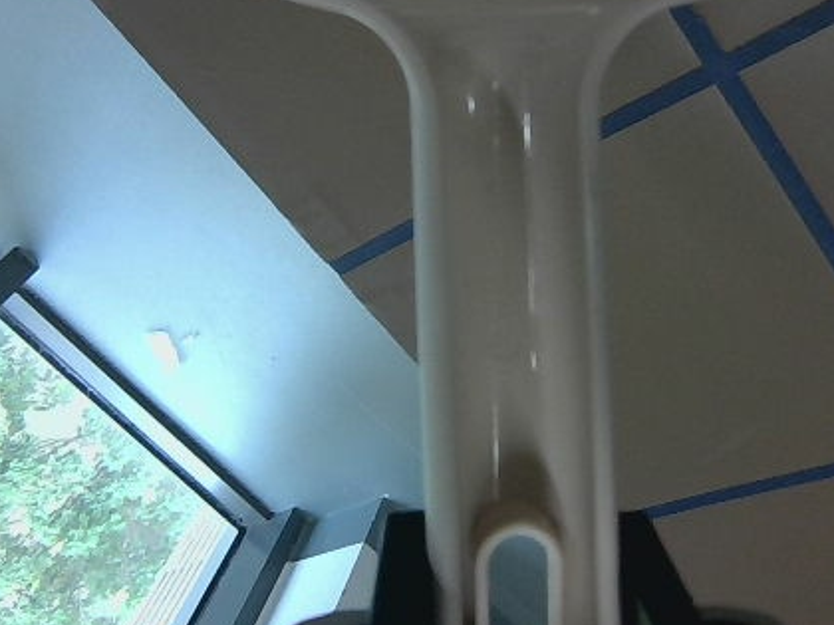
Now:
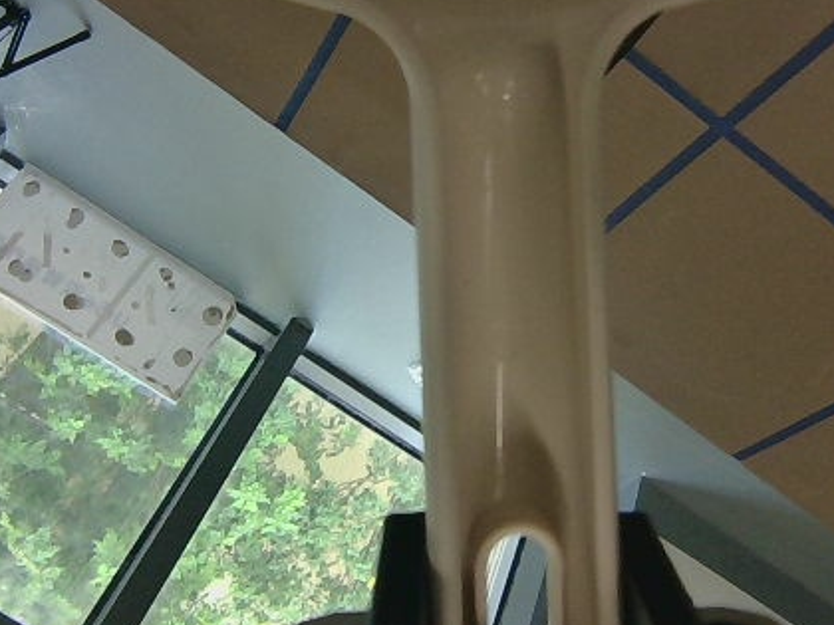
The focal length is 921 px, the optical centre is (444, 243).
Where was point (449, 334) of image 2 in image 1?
moved
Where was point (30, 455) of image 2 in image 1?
out of view
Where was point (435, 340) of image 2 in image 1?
moved
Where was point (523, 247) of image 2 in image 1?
moved
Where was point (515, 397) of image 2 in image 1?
moved
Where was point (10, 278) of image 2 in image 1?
out of view
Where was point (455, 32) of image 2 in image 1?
moved
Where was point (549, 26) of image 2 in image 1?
moved
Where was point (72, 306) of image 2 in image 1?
out of view
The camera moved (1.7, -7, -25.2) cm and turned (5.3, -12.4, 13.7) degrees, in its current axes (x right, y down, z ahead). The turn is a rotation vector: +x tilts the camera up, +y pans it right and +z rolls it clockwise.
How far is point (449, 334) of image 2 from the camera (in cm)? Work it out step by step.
Match in image 1: it moved, so can't triangulate
Estimated depth ~ 14.4 cm
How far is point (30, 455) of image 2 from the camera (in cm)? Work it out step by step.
Match in image 1: out of view, so can't triangulate
Estimated depth ~ 200.2 cm
